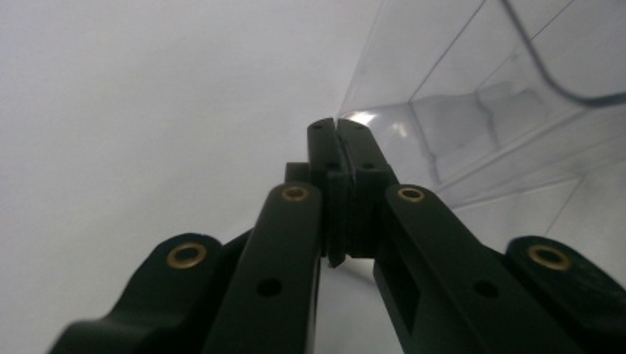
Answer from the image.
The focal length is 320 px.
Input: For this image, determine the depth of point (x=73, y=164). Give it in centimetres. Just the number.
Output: 13.6
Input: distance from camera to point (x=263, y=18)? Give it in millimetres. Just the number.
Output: 175
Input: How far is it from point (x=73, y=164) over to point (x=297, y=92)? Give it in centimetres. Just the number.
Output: 10.5
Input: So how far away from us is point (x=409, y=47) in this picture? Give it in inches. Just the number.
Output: 7.2
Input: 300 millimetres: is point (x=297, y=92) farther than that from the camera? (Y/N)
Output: N.
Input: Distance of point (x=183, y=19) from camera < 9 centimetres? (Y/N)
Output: N.
